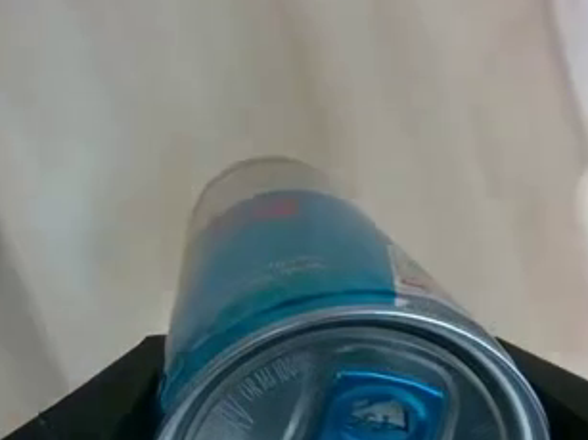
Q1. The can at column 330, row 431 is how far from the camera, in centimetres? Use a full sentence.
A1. The camera is separated from the can at column 330, row 431 by 7.1 cm.

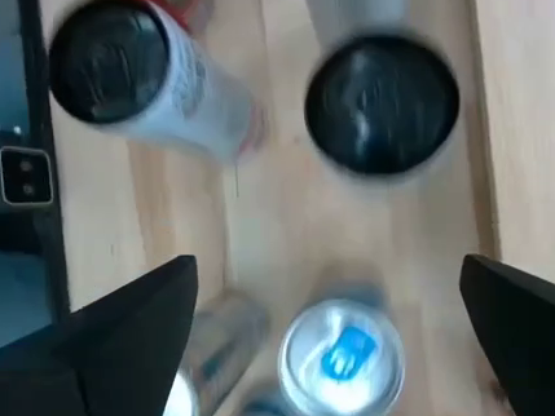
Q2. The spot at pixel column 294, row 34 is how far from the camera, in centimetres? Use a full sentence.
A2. The camera is separated from the spot at pixel column 294, row 34 by 30.8 cm.

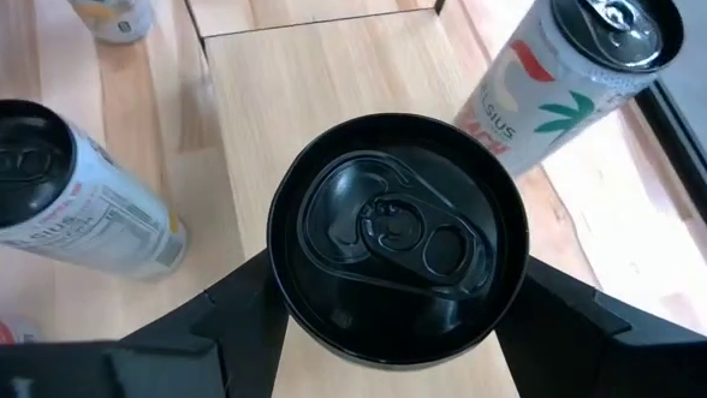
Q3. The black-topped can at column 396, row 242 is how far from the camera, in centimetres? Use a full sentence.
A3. The camera is separated from the black-topped can at column 396, row 242 by 7.6 cm.

